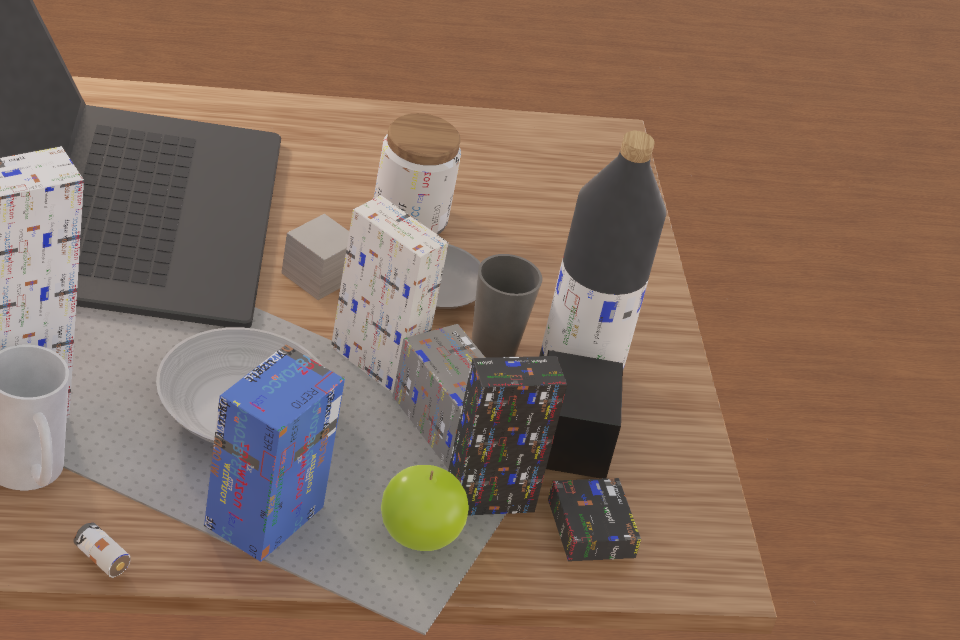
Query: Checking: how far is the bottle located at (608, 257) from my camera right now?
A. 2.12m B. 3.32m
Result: A. 2.12m
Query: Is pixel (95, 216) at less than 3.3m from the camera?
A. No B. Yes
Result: B. Yes
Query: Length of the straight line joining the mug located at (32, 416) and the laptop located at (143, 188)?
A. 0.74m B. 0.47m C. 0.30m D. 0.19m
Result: B. 0.47m
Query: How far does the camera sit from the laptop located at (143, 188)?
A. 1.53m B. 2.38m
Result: B. 2.38m
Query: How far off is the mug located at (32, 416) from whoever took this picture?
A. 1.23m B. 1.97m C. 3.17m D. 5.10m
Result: B. 1.97m
